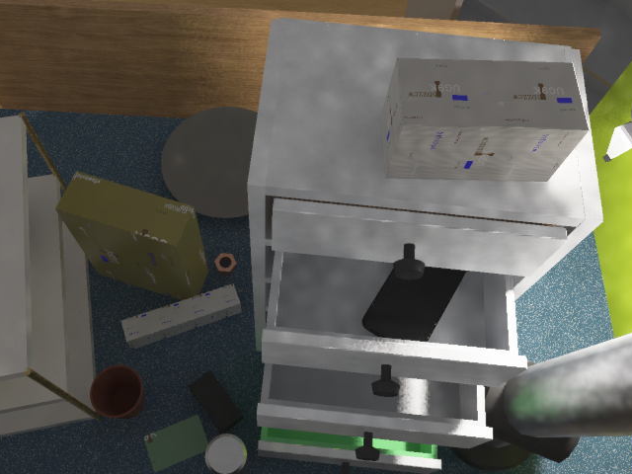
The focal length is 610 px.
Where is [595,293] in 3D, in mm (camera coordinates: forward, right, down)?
(1054, 473, 96)

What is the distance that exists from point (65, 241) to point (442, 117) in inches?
29.95

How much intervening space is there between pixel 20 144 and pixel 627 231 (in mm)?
910

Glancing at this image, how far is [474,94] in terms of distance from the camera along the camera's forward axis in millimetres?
457

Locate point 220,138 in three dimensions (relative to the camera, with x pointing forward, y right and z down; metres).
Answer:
(1.128, -0.178, -0.183)

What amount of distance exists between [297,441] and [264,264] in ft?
1.036

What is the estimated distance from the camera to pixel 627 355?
1.591ft

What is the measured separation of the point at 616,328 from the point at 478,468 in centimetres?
33.4

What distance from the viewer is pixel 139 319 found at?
0.928 meters

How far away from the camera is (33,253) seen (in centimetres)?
83.7

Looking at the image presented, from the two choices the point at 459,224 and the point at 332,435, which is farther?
the point at 332,435

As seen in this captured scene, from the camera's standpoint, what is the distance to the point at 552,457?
2.550 feet

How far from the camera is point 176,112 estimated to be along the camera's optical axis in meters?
1.373

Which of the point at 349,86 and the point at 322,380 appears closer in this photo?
the point at 349,86

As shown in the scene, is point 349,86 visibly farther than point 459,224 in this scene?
Yes

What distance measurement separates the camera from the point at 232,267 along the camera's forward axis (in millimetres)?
1007

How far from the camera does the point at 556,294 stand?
1048 mm
